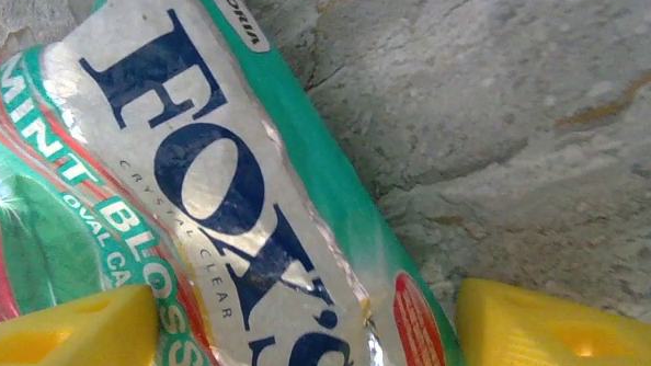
### How far laterally do the gripper fingers have to travel to be aligned with the teal-white packet at (202,162), in inches?
left: 0.7

### Where along the depth axis is the teal-white packet at (202,162), counting from the camera, in inches? Leave out the unit.
2.9

### I'm the arm. In my wrist camera, how far is the teal-white packet at (202,162) above or below where I'm pointing, in inches?
up: 1.5

